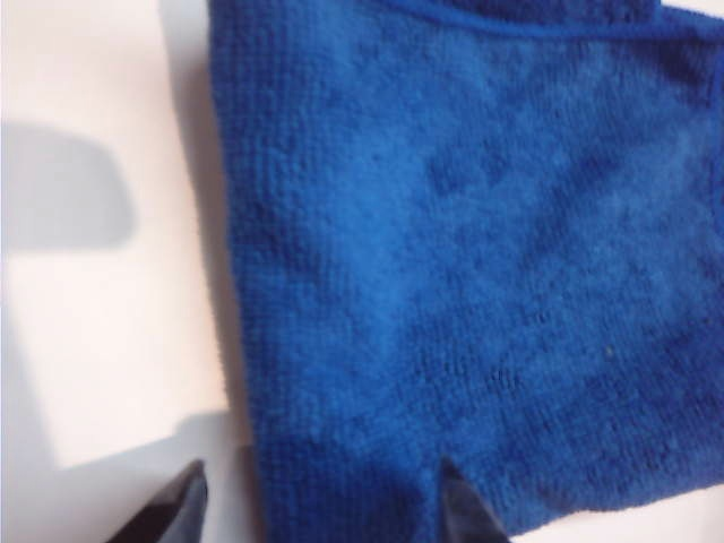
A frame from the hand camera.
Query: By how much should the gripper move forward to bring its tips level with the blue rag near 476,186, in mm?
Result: 63
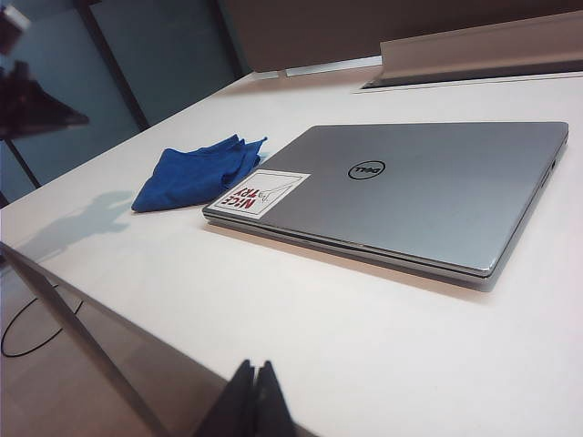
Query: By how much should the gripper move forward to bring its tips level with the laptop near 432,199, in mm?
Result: 257
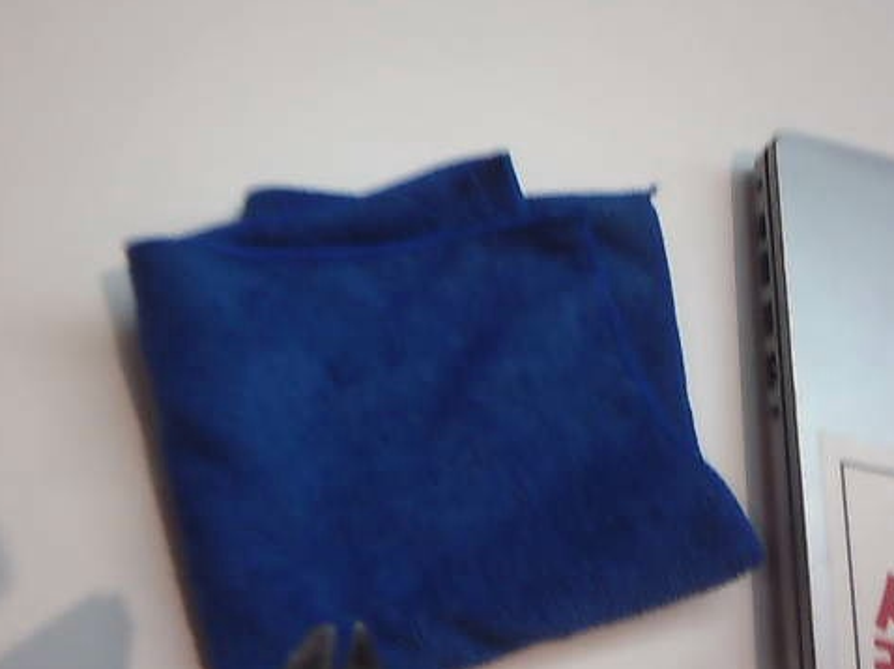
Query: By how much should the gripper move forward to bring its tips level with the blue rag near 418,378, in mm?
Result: 158
